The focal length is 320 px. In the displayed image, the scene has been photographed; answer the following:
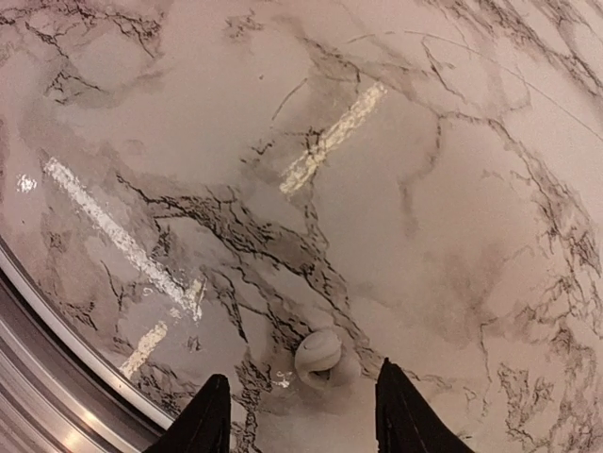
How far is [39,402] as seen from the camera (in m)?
0.113

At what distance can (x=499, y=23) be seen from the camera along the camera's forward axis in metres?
0.131

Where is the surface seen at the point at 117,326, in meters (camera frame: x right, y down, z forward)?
(-0.074, 0.043, 0.118)

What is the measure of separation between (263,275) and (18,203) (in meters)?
0.119

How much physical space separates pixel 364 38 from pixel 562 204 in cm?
13.9

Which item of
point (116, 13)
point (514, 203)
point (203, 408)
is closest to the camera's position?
point (203, 408)

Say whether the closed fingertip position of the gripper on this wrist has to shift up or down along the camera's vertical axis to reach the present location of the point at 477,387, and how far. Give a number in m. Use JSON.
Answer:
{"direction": "down", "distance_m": 0.033}

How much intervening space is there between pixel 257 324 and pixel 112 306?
2.42 inches

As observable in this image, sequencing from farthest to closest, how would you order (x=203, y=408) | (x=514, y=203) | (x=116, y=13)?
(x=514, y=203) > (x=116, y=13) > (x=203, y=408)

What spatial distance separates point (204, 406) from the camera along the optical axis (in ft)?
0.231

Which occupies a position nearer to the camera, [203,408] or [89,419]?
[203,408]

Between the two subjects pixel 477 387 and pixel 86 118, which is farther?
pixel 477 387

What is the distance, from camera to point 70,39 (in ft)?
0.365

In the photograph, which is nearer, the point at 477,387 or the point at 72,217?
the point at 72,217

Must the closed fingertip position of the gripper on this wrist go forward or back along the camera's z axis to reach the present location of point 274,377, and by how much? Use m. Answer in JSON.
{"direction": "forward", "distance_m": 0.032}

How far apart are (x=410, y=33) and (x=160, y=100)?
0.114 m

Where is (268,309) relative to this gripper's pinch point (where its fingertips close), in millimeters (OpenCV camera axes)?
(-11, -19, 31)

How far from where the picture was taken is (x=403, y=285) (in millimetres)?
129

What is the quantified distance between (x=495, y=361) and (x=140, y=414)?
17.6cm

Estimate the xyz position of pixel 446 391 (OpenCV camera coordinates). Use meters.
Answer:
(0.075, 0.082, 0.134)

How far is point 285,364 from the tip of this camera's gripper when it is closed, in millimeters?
33

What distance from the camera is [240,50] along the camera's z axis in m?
0.120

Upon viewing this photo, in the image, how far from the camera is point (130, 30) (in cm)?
11.4

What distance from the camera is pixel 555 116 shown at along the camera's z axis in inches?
5.35

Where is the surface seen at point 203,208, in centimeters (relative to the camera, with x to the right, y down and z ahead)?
(-3.4, -0.6, 12.1)

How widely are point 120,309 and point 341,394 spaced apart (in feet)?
0.332

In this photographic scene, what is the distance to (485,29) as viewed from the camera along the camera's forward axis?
13.0 centimetres
